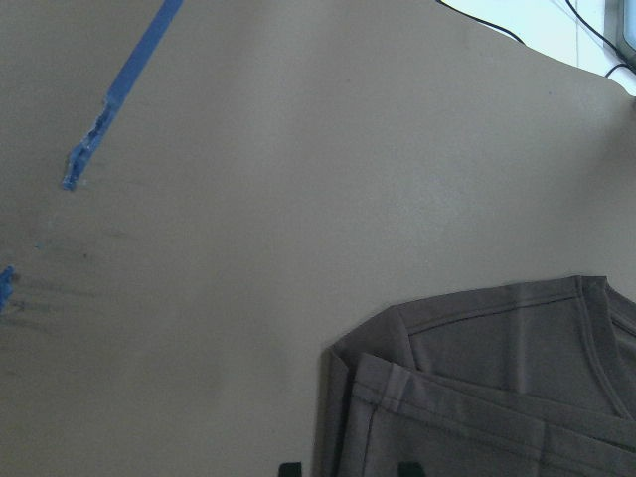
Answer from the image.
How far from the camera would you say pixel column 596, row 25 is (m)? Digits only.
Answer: 0.615
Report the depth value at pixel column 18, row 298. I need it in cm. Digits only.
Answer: 20.2
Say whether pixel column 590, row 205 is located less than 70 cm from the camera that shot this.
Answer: yes
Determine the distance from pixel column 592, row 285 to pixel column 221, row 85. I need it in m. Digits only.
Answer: 0.269
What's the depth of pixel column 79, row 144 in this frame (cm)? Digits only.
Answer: 23.6
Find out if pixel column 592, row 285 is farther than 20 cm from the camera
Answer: yes
